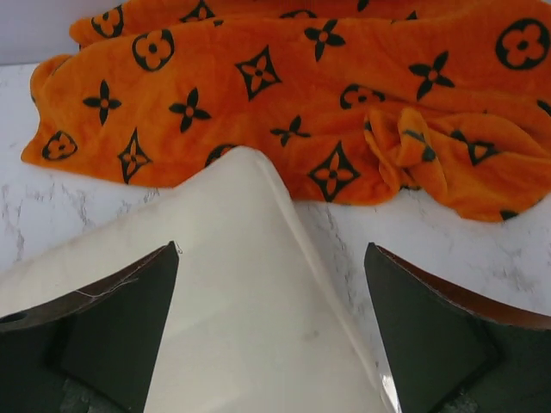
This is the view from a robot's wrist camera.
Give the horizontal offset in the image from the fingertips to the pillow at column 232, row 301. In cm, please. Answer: Looks like 3.3 cm left.
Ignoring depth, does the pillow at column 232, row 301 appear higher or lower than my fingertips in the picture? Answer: The pillow at column 232, row 301 is lower in the picture.
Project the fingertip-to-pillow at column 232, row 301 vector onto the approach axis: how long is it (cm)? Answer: Estimated 4.4 cm.
